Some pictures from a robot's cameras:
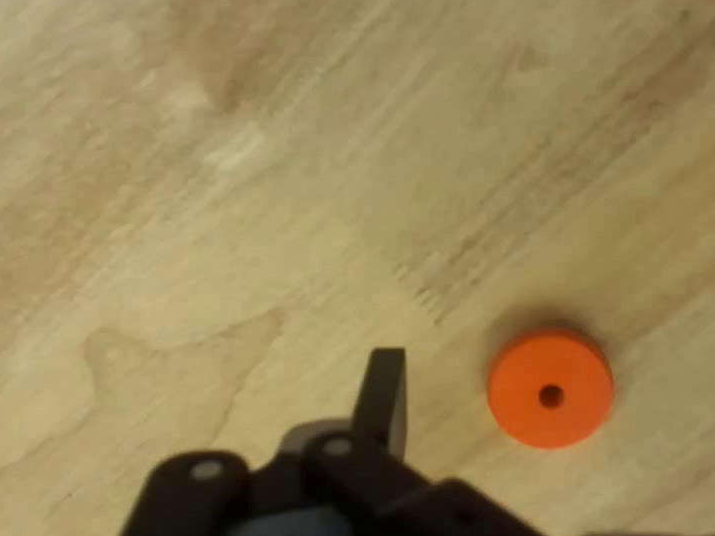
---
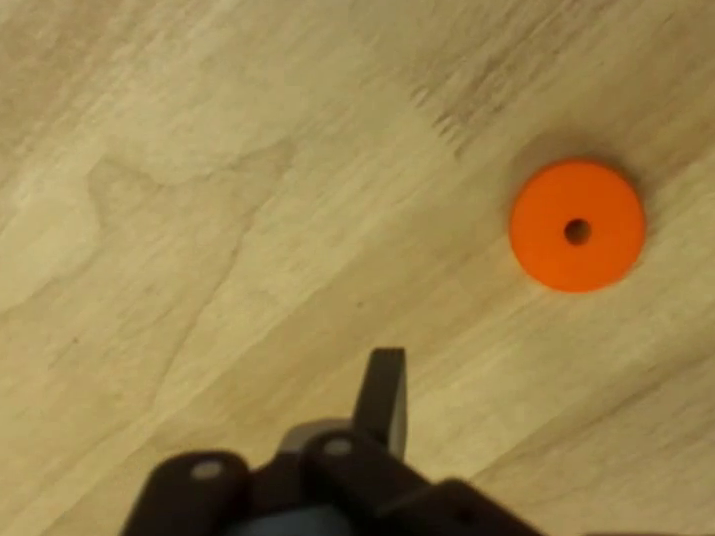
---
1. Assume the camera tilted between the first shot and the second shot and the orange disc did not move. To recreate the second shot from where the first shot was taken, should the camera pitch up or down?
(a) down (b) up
a
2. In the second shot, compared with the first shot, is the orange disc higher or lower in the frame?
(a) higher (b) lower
a
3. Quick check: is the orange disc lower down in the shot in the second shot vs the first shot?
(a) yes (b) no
b
